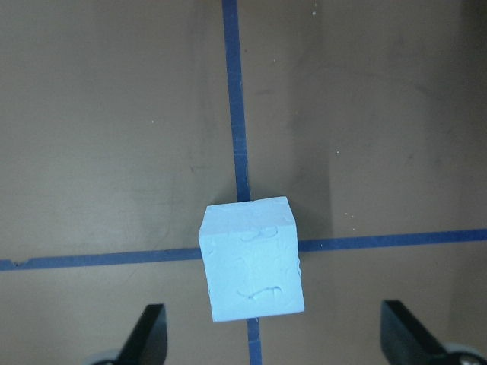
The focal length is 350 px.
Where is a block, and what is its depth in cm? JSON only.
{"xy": [249, 237], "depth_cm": 21.3}
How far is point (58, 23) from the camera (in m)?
0.238
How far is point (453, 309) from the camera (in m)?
0.290
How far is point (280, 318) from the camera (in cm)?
29.3
